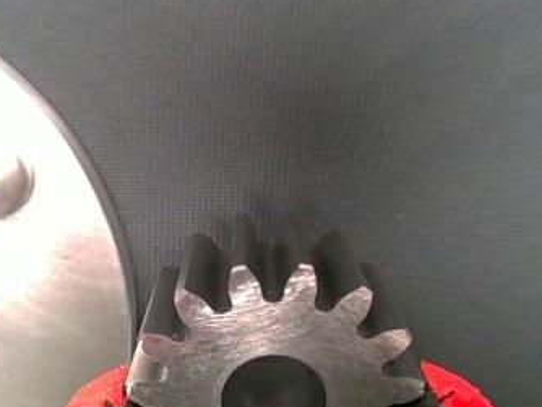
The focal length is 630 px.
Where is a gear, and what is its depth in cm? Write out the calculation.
Location: (284, 389)
Opposite edges: (140, 338), (401, 403)
Span in the image = √((401 − 140)² + (403 − 338)²) = 269 px
True span ≈ 3.6 cm
Distance from the camera = focal length × true span ÷ span in the image = 630 × 3.6 ÷ 269 = 8.4 cm
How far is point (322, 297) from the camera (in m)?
0.083
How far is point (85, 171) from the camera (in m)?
0.120
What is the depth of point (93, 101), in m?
0.122
